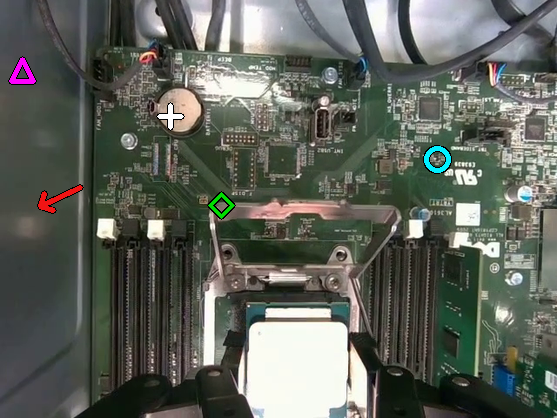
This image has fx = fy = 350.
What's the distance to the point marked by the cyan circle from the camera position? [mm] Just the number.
177
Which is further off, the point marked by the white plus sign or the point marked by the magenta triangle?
point marked by the white plus sign
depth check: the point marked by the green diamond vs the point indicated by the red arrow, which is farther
point marked by the green diamond
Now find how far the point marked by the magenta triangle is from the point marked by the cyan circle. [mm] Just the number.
181
